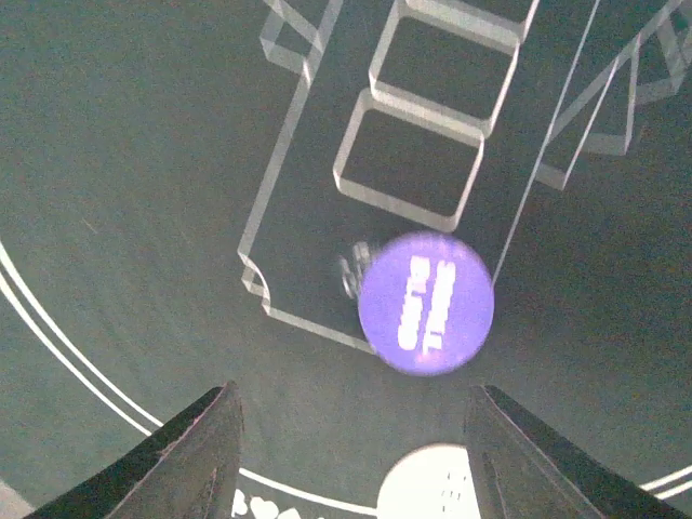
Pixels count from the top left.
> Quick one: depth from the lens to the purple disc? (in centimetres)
14.4
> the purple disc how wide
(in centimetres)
4.6
